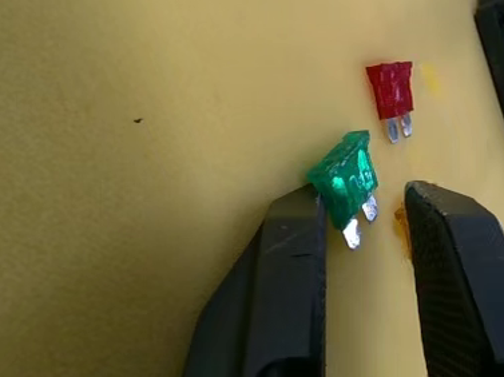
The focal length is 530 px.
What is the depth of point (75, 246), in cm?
6.5
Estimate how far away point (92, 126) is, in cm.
7.0
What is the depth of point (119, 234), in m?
0.07
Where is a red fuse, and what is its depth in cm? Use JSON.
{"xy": [391, 90], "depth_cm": 13.3}
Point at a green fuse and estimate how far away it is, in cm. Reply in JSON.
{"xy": [342, 179], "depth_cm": 10.0}
